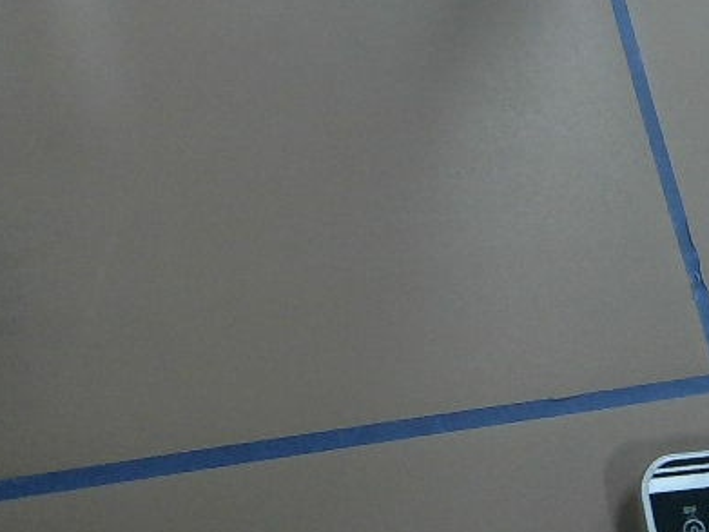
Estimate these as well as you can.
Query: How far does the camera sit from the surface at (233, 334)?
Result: 441 mm
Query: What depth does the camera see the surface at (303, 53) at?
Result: 497 mm
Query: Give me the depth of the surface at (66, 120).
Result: 469 mm
